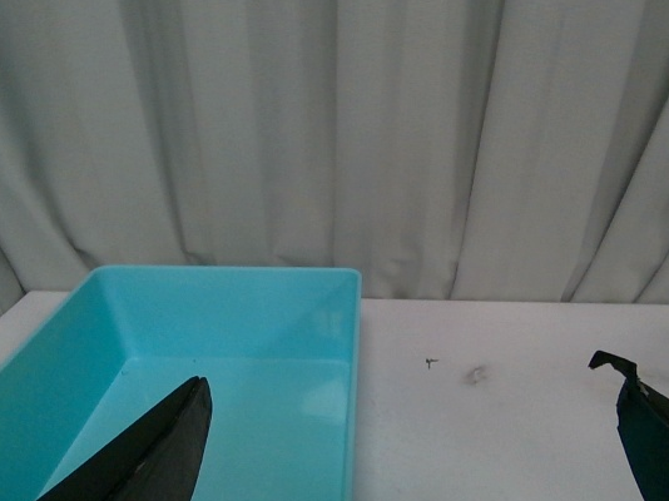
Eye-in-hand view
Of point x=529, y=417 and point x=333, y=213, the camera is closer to point x=529, y=417.
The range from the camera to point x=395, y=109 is 455 mm.
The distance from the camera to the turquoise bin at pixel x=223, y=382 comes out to 465 mm.
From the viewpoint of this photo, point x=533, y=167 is 470 mm away.
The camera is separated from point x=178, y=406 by 87 mm.
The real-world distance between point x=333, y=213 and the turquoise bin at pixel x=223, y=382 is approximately 200 mm.
